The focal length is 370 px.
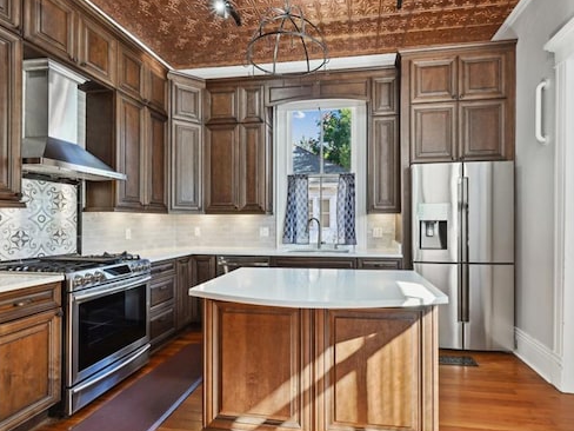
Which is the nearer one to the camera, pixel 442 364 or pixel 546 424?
pixel 546 424

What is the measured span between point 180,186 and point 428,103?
2.81 meters

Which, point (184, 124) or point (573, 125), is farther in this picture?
point (184, 124)

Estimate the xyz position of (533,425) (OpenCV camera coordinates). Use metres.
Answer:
(1.48, 1.26, 2.10)

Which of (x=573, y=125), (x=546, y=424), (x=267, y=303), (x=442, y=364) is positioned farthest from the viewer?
(x=442, y=364)

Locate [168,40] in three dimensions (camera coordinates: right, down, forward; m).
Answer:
(-1.14, -1.71, 3.68)

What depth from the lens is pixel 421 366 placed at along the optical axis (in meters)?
1.75

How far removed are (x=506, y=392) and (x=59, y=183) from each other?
3862 millimetres

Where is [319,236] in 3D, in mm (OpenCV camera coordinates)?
(396, 246, 4380)

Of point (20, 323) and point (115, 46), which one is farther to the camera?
point (115, 46)

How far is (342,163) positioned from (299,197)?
26.6 inches

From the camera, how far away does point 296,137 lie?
461 cm

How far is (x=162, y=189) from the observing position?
411 centimetres

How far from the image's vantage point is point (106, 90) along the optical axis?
339 cm

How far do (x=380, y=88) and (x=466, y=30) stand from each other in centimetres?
96

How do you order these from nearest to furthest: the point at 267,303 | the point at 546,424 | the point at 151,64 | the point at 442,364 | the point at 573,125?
the point at 267,303
the point at 546,424
the point at 573,125
the point at 442,364
the point at 151,64

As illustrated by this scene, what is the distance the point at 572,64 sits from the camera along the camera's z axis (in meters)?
2.50

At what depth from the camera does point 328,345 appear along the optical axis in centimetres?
184

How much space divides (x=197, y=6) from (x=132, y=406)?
306cm

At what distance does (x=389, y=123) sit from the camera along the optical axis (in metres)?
3.90

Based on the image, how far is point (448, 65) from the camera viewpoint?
3.56 metres

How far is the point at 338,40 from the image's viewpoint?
3575 mm

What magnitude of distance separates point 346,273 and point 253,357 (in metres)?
0.83
